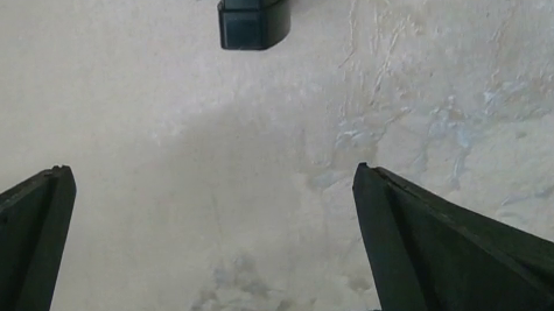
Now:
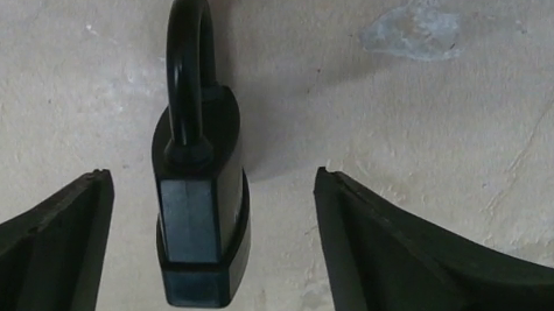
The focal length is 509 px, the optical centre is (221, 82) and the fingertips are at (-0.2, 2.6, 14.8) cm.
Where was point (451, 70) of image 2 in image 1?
out of view
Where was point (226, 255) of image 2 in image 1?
[267, 4]
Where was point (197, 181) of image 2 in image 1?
out of view
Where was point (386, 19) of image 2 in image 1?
out of view
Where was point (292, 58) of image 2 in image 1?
out of view
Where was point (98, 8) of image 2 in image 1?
out of view
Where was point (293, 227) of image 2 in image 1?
[327, 60]
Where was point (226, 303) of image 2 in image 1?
[268, 46]
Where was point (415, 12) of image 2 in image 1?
out of view
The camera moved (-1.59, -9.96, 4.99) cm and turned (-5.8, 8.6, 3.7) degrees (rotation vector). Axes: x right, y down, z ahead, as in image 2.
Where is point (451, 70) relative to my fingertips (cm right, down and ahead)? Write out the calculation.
Same point in image 1: out of view, so can't triangulate
Estimated depth ≈ 16.5 cm
Right of the camera = (x - centre x) × depth / focal length = (451 - 221) × 16.5 / 509 = 7.5 cm
Down from the camera = (y - centre y) × depth / focal length = (70 - 82) × 16.5 / 509 = -0.4 cm
Offset = (right, down, depth) - fingertips = (7.5, -0.4, 16.5) - (-0.2, 2.6, 14.8) = (7.7, -3.0, 1.7) cm
Is that point where the fingertips would close? no
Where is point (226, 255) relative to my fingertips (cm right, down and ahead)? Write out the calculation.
Same point in image 1: (267, 4)
Lens distortion: small
Corrected for the turn = (267, 4) rotated by (5.8, -8.6, -3.7) degrees = (184, -50)
Parallax in y = -50 - 255 = -305 px
Pixels from centre = -50 - 82 = -132 px
Depth = (focal length × move down - pixels from centre × move ahead) / parallax = (509 × (-9.96) - (-132) × 4.99) / (-305) = (-5069.64 - (-658.68)) / (-305) = -4410.96 / (-305) = 14.5 cm
Right of the camera = (x - centre x) × depth / focal length = (226 - 221) × 14.5 / 509 = 0.1 cm
Down from the camera = (y - centre y) × depth / focal length = (255 - 82) × 14.5 / 509 = 4.9 cm
Offset = (right, down, depth) - fingertips = (0.1, 4.9, 14.5) - (-0.2, 2.6, 14.8) = (0.3, 2.3, -0.3) cm
Is that point where the fingertips would close? maybe
